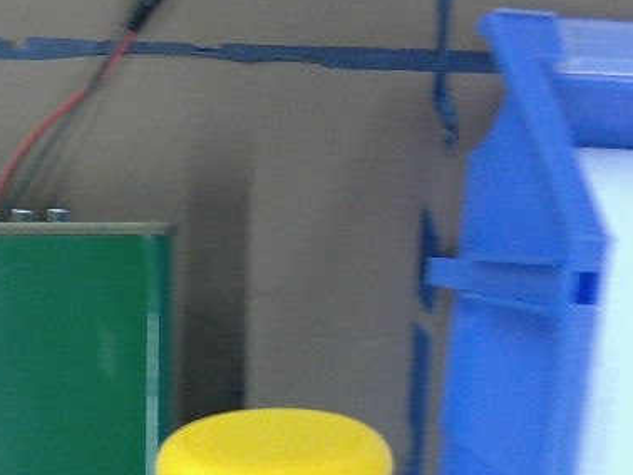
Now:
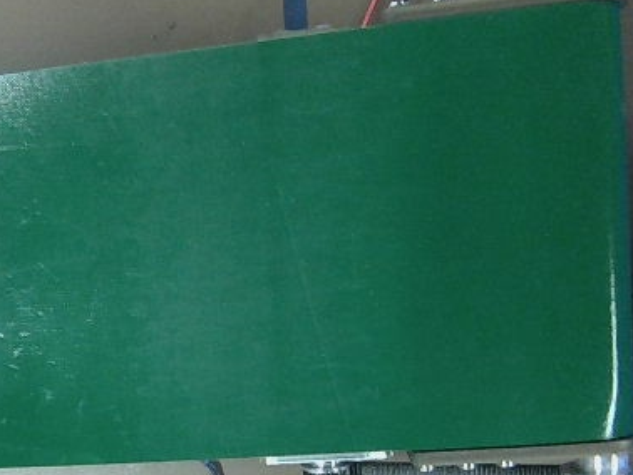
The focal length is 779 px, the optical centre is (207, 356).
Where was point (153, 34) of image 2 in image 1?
out of view
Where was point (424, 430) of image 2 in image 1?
out of view
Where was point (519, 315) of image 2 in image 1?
out of view
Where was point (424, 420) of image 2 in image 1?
out of view
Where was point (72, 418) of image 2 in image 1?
out of view
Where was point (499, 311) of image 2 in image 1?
out of view
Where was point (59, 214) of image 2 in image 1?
out of view
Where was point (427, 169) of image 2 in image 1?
out of view
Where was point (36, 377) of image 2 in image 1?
out of view
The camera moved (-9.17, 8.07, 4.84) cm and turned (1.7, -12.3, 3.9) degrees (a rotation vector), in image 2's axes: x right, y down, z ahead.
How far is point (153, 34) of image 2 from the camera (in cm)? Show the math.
Match in image 1: out of view, so can't triangulate
Depth by eye ≈ 35.0 cm
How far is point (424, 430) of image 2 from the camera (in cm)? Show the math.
Match in image 1: out of view, so can't triangulate
Depth by eye ≈ 28.2 cm
